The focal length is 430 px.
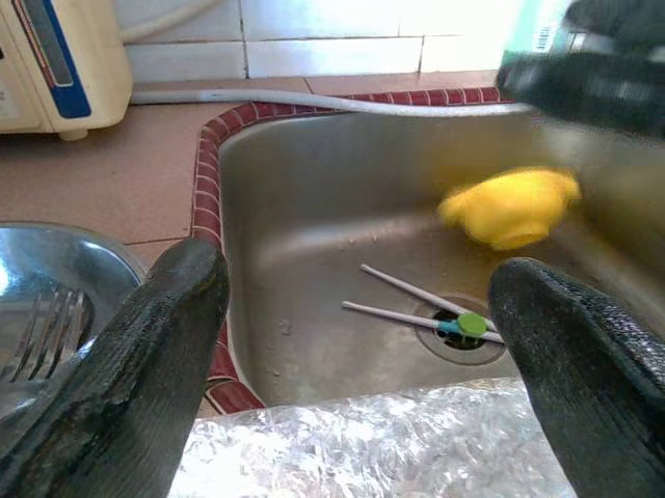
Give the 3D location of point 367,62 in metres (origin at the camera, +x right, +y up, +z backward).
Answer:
(0.033, 0.202, -0.456)

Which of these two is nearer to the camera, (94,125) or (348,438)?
(348,438)

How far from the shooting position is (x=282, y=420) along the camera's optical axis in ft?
0.320

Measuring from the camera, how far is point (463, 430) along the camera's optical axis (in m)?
0.098

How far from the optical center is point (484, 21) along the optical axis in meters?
0.460

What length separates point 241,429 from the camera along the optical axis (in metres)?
0.095

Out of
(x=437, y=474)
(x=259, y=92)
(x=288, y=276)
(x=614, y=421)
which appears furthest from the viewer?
(x=288, y=276)

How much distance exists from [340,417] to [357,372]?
25.8 centimetres

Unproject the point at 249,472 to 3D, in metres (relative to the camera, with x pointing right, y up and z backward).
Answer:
(-0.018, -0.048, -0.088)

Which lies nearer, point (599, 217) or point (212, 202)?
point (212, 202)

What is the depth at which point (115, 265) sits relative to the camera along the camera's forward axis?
0.161m

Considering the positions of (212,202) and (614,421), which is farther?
(212,202)

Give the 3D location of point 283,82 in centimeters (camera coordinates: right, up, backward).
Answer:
(-5.5, 16.9, -42.7)

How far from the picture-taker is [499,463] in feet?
0.306

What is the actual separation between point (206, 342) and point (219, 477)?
2.8 centimetres

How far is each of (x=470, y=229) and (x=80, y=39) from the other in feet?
1.213

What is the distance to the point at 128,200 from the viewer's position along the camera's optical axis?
0.247 meters

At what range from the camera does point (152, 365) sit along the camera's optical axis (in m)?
0.063

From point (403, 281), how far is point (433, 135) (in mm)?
151

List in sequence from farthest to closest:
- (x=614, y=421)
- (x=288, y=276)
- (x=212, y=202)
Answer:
(x=288, y=276) > (x=212, y=202) > (x=614, y=421)

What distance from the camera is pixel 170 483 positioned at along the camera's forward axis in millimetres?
76

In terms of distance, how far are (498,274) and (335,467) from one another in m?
0.059

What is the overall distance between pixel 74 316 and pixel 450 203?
0.379m
